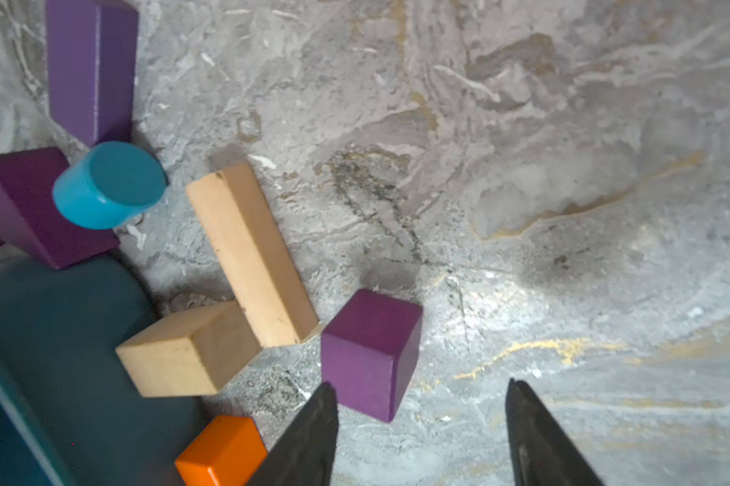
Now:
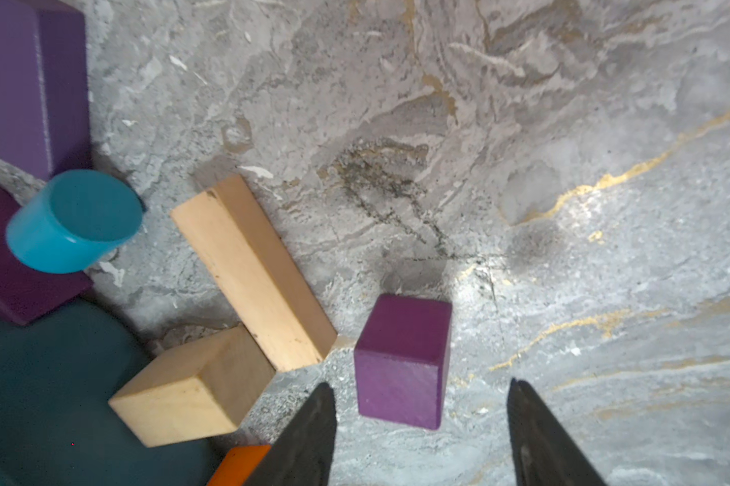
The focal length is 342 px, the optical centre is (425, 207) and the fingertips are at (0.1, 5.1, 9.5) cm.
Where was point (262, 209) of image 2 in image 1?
[264, 196]
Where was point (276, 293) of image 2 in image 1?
[264, 273]
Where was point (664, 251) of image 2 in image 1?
[626, 286]
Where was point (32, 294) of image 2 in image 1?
[67, 244]
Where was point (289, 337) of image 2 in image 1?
[273, 315]
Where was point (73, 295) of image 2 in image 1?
[102, 251]
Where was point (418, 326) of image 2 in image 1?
[386, 322]
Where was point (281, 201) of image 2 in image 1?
[280, 191]
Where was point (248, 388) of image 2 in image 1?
[233, 358]
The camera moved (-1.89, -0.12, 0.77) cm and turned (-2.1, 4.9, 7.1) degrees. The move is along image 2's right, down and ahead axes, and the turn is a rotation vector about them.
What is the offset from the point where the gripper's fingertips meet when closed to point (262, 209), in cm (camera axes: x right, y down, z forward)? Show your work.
Same point in image 1: (264, 196)
Lens distortion: small
Corrected for the turn = (264, 196) rotated by (2.1, -4.9, -7.1) degrees = (226, 205)
Parallax in x = 226 − 262 = -36 px
Pixels from centre = 226 − 425 = -199 px
Depth = (focal length × move right − pixels from centre × move ahead) ÷ parallax = (342 × (-1.89) − (-199) × 0.77) ÷ (-36) = (-646.38 − (-153.23)) ÷ (-36) = -493.15 ÷ (-36) = 13.7 cm
Right of the camera = (x − centre x) × depth ÷ focal length = (262 − 425) × 13.7 ÷ 342 = -6.5 cm
Down from the camera = (y − centre y) × depth ÷ focal length = (209 − 207) × 13.7 ÷ 342 = 0.1 cm
Offset = (right, down, depth) − fingertips = (-6.5, 0.1, 13.7) − (0.1, 5.1, 9.5) = (-6.6, -5.0, 4.2) cm
Is that point where the fingertips would close? no
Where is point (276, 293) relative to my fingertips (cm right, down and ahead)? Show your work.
Same point in image 1: (264, 273)
Lens distortion: small
Corrected for the turn = (264, 273) rotated by (2.1, -4.9, -7.1) degrees = (237, 285)
Parallax in x = 237 − 276 = -39 px
Pixels from centre = 237 − 425 = -188 px
Depth = (focal length × move right − pixels from centre × move ahead) ÷ parallax = (342 × (-1.89) − (-188) × 0.77) ÷ (-39) = (-646.38 − (-144.76)) ÷ (-39) = -501.62 ÷ (-39) = 12.9 cm
Right of the camera ≈ -5.6 cm
Down from the camera ≈ 3.0 cm
Offset = (right, down, depth) − fingertips = (-5.6, 3.0, 12.9) − (0.1, 5.1, 9.5) = (-5.7, -2.1, 3.4) cm
Is that point where the fingertips would close? no
